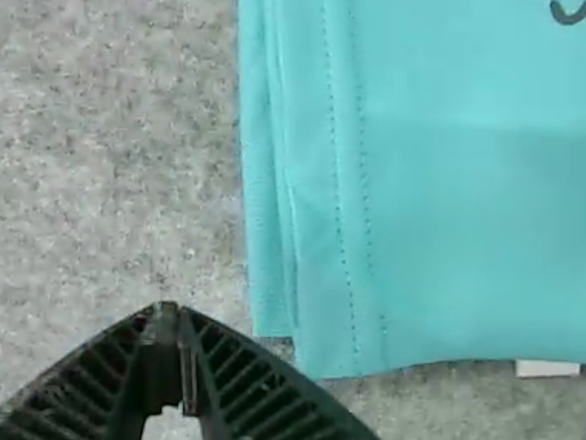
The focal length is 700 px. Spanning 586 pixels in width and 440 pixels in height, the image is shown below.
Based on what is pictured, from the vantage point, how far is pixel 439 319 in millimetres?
158

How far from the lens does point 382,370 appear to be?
0.15 m

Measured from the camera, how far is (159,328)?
0.12 metres

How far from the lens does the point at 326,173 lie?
0.504 feet

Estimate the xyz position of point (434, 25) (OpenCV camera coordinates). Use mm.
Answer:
(31, -42, 157)

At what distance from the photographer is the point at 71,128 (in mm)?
167

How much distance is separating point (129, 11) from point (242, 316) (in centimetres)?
7.8

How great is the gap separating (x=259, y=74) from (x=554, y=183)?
6.8 centimetres

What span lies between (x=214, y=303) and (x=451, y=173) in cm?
6.3

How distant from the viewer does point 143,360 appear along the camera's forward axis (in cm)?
11.4

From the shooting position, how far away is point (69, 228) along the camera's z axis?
16.9cm

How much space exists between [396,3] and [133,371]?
0.10 m

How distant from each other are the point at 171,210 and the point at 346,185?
0.04 metres

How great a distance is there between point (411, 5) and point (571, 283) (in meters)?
0.07

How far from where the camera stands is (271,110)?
6.20 inches

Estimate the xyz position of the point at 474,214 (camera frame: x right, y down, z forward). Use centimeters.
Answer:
(3.9, -0.1, 15.8)

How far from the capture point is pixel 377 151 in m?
0.15

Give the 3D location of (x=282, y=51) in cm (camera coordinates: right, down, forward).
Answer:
(-0.2, -3.7, 15.3)
